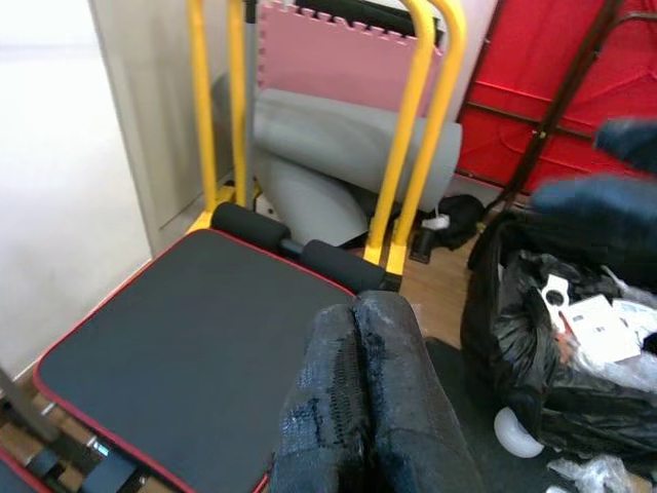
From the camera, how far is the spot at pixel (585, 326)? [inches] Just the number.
35.5
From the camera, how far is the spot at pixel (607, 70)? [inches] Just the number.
38.6
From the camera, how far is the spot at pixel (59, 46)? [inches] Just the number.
27.3
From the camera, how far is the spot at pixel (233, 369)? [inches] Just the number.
18.7
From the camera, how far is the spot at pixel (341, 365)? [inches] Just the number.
2.8
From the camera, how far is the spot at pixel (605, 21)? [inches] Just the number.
35.3
